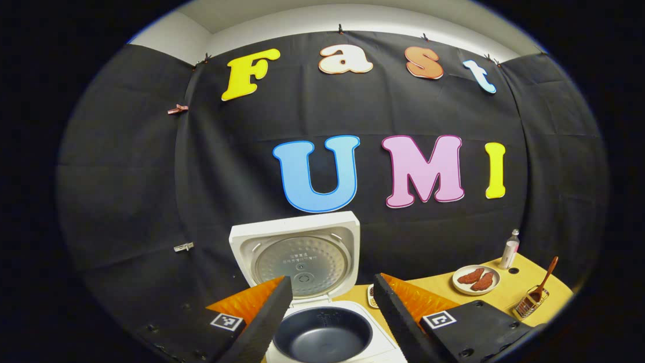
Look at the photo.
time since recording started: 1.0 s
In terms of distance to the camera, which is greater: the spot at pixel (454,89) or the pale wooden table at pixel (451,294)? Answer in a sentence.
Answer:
The spot at pixel (454,89) lies farther out.
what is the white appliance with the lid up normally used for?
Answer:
cooking rice
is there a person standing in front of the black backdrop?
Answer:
no, nobody is standing there.
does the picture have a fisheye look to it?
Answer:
yes, it's a wide fisheye view with dark corners around the edges.
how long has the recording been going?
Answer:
it's been going for 1.0 s.
